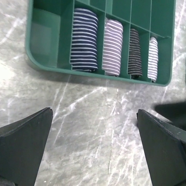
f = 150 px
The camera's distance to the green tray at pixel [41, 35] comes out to 10.6 inches.
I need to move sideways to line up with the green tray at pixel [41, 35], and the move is 4.0 inches to the left.
